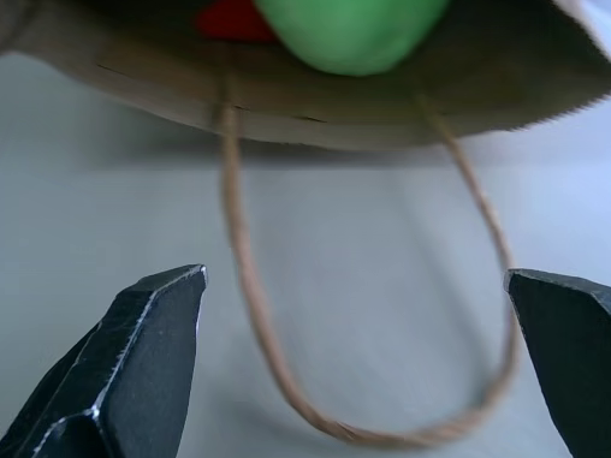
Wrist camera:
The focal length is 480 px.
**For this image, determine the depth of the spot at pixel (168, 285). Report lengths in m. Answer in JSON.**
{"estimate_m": 0.084}

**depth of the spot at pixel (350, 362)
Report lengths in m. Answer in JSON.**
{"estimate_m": 0.129}

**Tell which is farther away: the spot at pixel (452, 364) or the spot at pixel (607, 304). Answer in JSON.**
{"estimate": "spot at pixel (452, 364)"}

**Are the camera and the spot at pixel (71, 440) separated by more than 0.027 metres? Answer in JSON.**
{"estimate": true}

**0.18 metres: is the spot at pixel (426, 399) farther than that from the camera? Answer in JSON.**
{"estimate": false}

